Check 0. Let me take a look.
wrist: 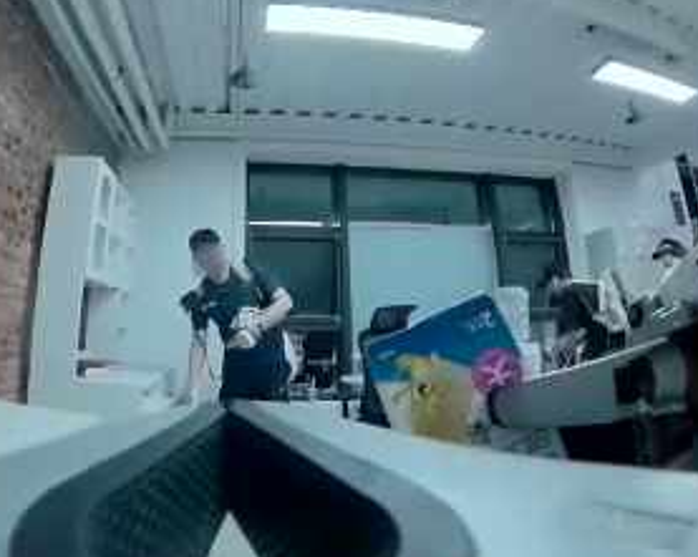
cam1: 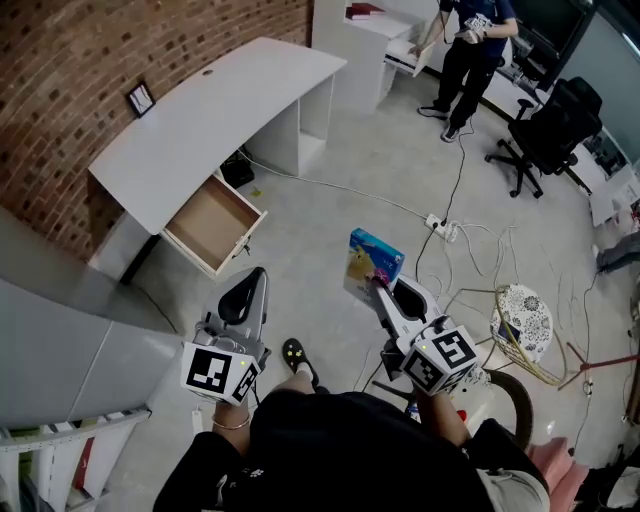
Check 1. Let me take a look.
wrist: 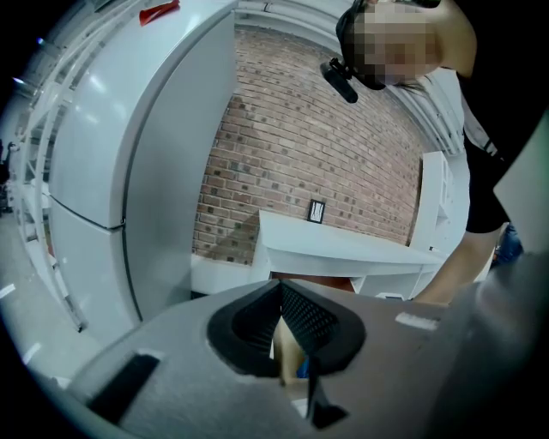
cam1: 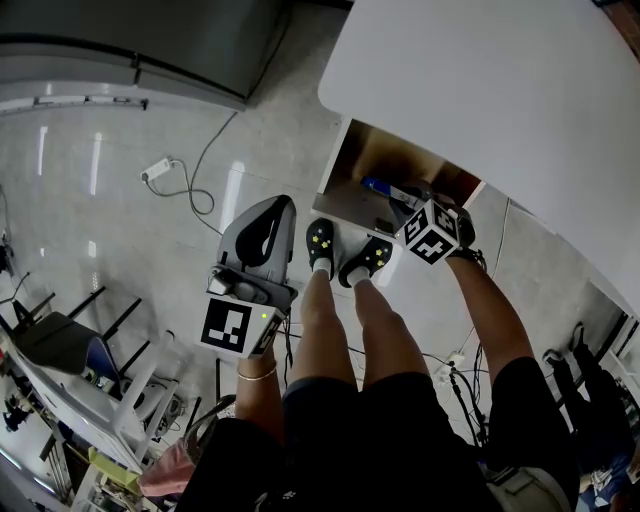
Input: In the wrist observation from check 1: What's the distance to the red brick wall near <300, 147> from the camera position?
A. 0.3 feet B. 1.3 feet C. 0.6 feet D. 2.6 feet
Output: D.
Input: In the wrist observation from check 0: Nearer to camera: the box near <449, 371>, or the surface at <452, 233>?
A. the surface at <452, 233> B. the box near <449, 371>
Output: B.
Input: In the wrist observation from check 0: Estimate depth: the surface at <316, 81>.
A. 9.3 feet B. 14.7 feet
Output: A.
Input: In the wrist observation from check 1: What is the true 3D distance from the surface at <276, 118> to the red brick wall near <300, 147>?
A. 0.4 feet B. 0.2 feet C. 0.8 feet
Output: C.
